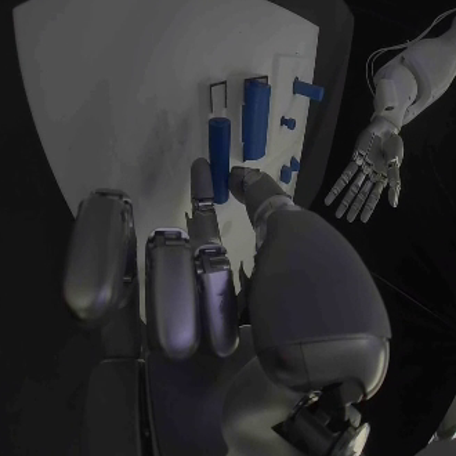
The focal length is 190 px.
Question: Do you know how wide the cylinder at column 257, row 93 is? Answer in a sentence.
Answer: To grasp the cylinder at column 257, row 93, the gripper must open about 0.026 m.

